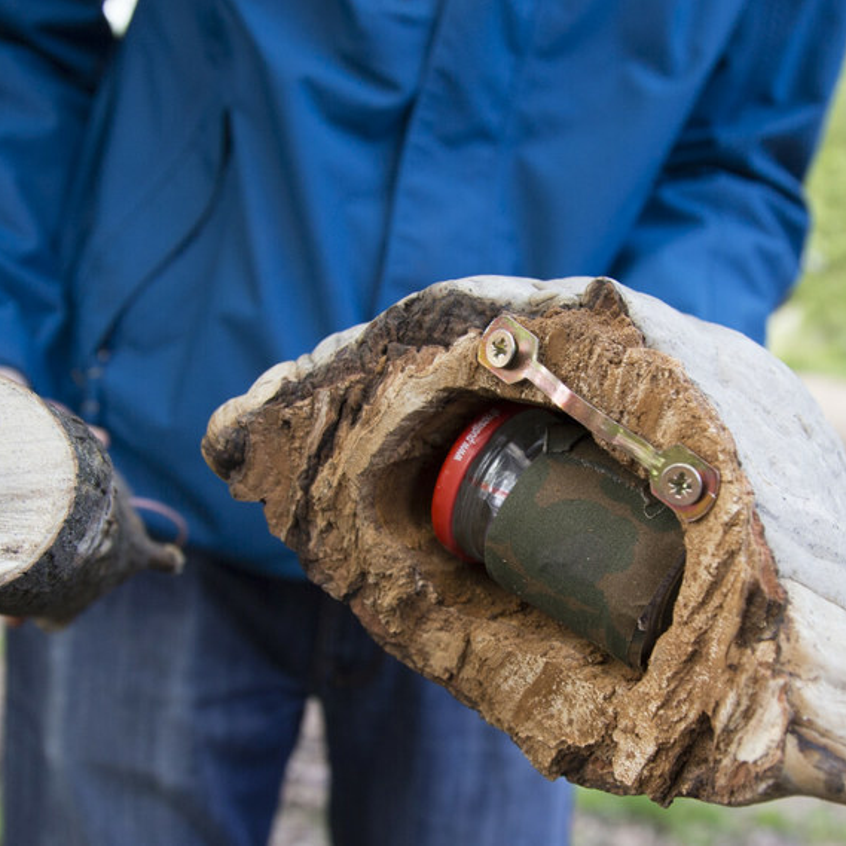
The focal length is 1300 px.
Tell me whether pixel <434, 195> is closer to the camera than the metal bracket.
Answer: no
Determine the distance from pixel <434, 195> to the metal bracket at <659, 464>. Answer in metres. Leave out the unit.
Answer: 0.217
Tell me how far into the scene pixel <14, 524> sits, measured from the camera. Answer in metres. Leave out the unit.
Answer: 0.405
Report the point-to-point distance between pixel <546, 110> and pixel <449, 137>. Answer in metres. Leave out the unit.
Answer: 0.048
At what distance from the camera does pixel <449, 137> appear in metres? Leave out the unit.
Answer: 0.574
How far into the scene is pixel <546, 110>, counting from the camera in metres? Leave out the unit.
Answer: 0.590
